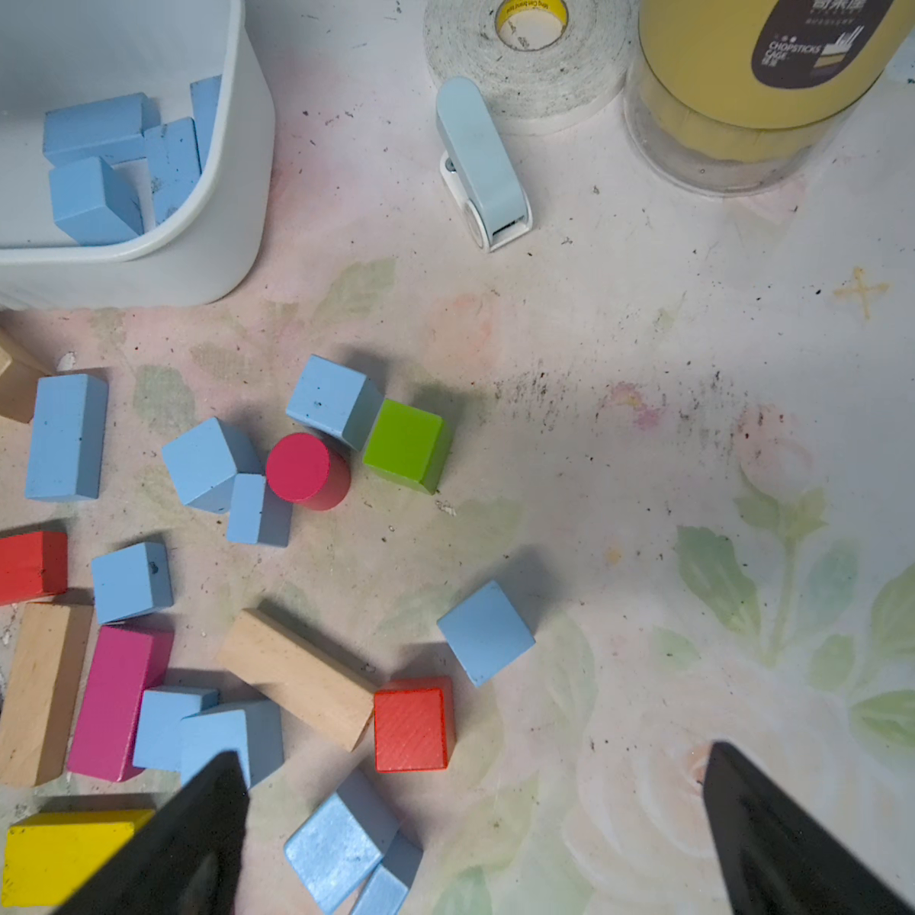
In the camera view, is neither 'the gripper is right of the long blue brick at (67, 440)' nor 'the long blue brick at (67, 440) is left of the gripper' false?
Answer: yes
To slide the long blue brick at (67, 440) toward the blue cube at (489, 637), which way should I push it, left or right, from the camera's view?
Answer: right
